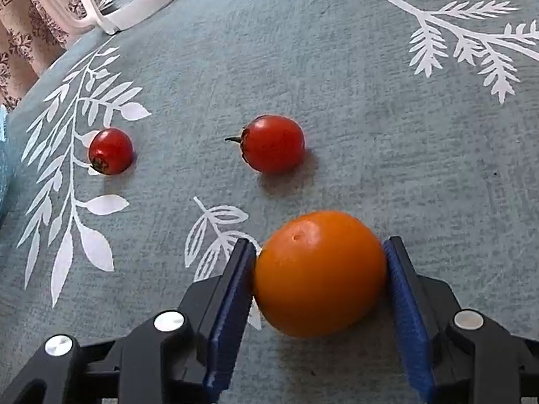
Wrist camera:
Question: If this photo were flipped upside down, would the smaller tomato near <112, 153> appear above the orange near <320, 268>?
Answer: No

Question: In a right-to-left scan of the image, is the smaller tomato near <112, 153> met after or before the midpoint?
Answer: After

Question: To fix the centring error on the smaller tomato near <112, 153>, should the camera be rotated right or left?
Answer: Left

Question: Would the orange near <320, 268> take up less of the picture if it were relocated to the smaller tomato near <112, 153>'s position?
Answer: Yes

